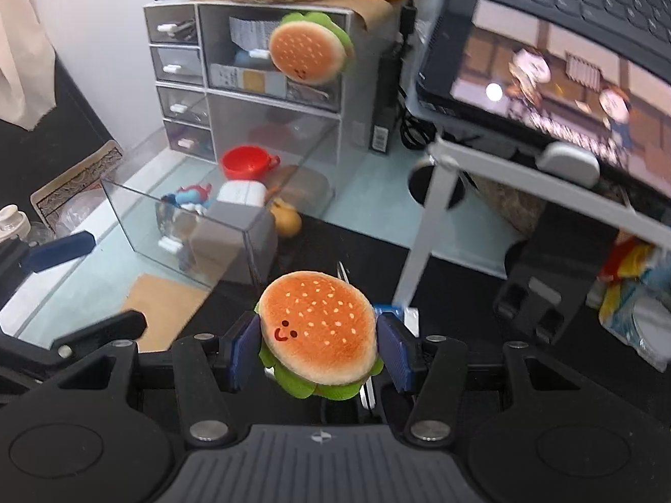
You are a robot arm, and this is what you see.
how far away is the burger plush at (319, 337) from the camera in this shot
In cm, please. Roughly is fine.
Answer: From the lens, the burger plush at (319, 337) is about 13cm away.
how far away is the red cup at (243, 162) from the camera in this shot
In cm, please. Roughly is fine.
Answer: From the lens, the red cup at (243, 162) is about 36cm away.
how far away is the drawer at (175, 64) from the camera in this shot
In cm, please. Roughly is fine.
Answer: From the lens, the drawer at (175, 64) is about 34cm away.
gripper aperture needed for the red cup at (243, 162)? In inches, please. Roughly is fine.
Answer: The real-world width of the red cup at (243, 162) is close to 2in.
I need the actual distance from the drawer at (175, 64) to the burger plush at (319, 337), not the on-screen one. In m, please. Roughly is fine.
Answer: Straight-line distance, the drawer at (175, 64) to the burger plush at (319, 337): 0.33m.
